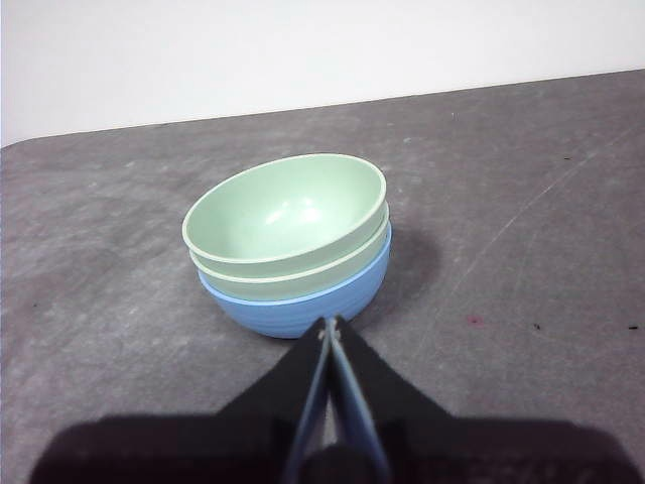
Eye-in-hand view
Prompt: What's the camera's distance to pixel (x=427, y=255)?
Response: 37 cm

Prompt: Checking: how far is pixel (x=564, y=237) from my camera right now?
Response: 35 cm

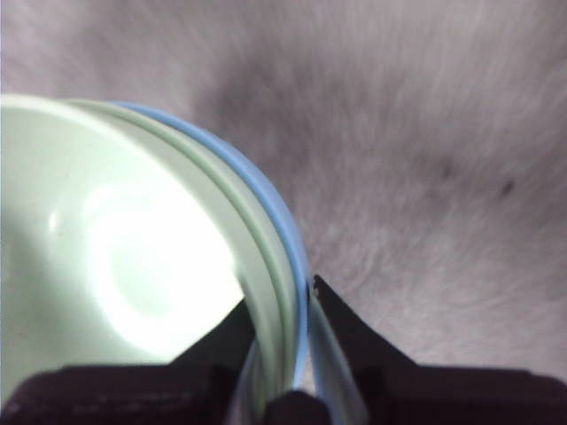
Prompt: What's the camera's distance to pixel (x=204, y=102)?
Response: 22 cm

Prompt: Checking: how far is pixel (x=425, y=197) from my camera right now?
Response: 17 cm

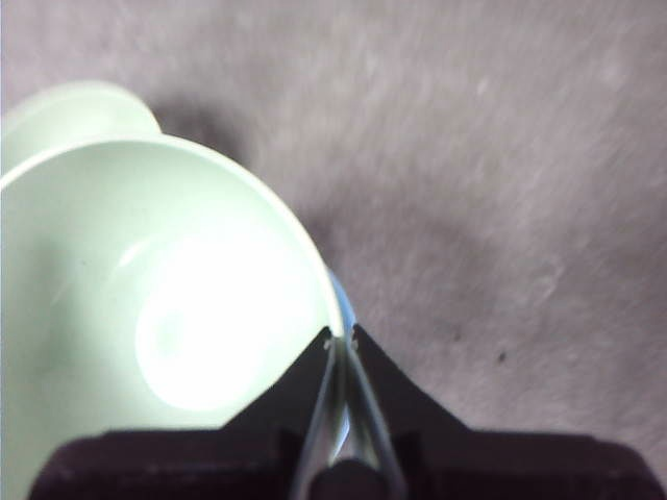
Prompt: What's the camera's distance to pixel (x=294, y=282)?
Response: 17 cm

Prompt: Checking: how far is pixel (x=132, y=284) from my camera right now?
Response: 18 cm

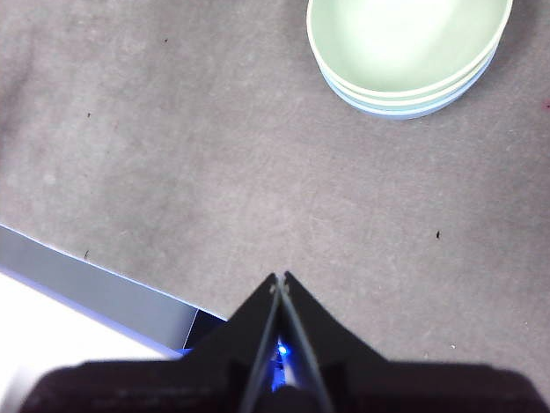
Prompt: What's the camera's distance to pixel (x=253, y=46)?
Response: 40 cm

Prompt: Checking: how far is pixel (x=442, y=146) from my camera right now?
Response: 33 cm

